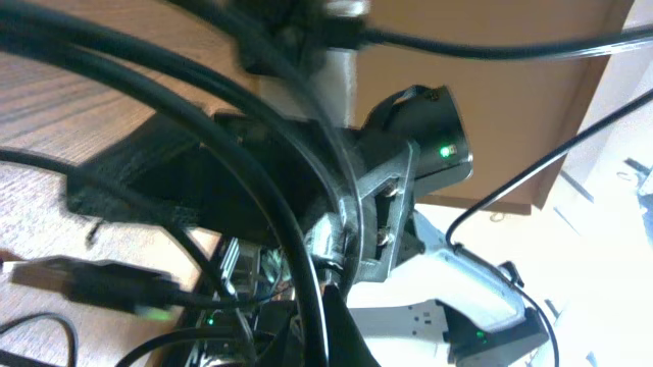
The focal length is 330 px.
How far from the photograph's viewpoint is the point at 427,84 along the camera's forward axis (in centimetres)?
77.4

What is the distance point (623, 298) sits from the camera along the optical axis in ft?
7.960

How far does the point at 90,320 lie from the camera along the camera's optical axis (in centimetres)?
27.2

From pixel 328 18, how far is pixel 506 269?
1.226 ft

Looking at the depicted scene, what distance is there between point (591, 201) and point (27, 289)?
3.013 metres

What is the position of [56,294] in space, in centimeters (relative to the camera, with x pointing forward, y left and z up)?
(23.5, 19.4, -7.9)

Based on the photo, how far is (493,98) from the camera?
77.3 centimetres

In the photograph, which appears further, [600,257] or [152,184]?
[600,257]

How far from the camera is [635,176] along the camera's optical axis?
214.0 cm

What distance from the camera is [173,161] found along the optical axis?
0.451 feet

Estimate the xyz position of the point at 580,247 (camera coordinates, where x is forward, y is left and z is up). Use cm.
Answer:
(248.9, -192.0, -48.0)

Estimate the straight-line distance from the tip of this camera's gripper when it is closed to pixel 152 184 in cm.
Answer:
8.6

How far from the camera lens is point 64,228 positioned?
0.238 meters

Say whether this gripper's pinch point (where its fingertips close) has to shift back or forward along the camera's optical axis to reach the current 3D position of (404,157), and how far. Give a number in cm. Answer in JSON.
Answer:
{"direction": "forward", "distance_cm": 4.1}

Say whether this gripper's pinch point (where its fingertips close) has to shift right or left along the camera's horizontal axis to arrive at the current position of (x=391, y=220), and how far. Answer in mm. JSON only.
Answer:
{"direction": "right", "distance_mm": 28}

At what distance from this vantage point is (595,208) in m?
2.369

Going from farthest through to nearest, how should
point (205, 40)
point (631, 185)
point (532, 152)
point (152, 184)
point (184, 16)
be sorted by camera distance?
point (631, 185)
point (532, 152)
point (205, 40)
point (184, 16)
point (152, 184)

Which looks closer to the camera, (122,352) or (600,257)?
(122,352)

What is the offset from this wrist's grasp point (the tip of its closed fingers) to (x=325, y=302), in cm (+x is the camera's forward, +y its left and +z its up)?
(-1.6, -0.1, 0.5)

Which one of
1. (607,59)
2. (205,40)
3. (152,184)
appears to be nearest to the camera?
(152,184)

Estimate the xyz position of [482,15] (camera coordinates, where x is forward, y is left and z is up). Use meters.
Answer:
(0.705, -0.333, 0.362)

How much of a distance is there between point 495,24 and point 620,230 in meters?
2.421

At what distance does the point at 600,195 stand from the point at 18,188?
302.2 centimetres

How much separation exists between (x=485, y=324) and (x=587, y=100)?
2.169 ft

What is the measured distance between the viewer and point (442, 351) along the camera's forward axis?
0.415 m

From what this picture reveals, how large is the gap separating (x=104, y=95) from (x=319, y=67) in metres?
0.210

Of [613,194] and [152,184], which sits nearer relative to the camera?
[152,184]
